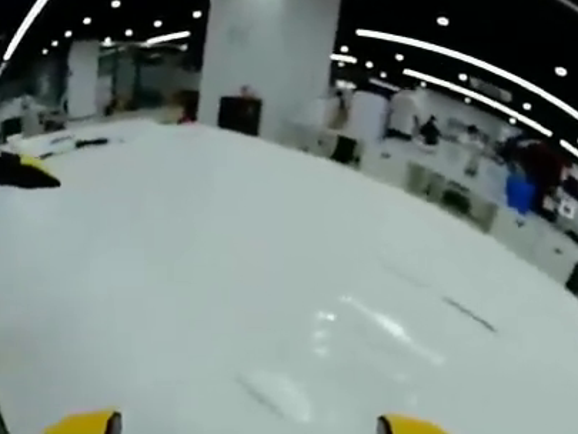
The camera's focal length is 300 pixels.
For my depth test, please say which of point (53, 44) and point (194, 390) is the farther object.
It's point (53, 44).
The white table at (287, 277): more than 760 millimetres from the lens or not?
No.
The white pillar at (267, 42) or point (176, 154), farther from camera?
That's the white pillar at (267, 42).
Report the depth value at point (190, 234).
Maybe 477 millimetres.
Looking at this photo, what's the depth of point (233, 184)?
It's roughly 734 millimetres from the lens.
